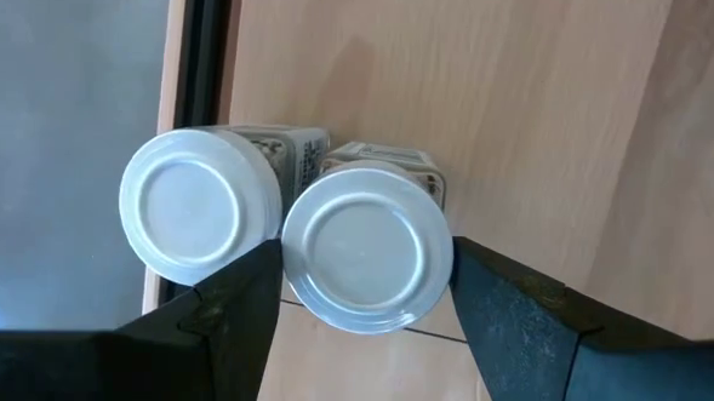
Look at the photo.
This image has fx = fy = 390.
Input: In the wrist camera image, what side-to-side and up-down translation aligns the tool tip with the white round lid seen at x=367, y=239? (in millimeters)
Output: Right by 0 mm, up by 7 mm
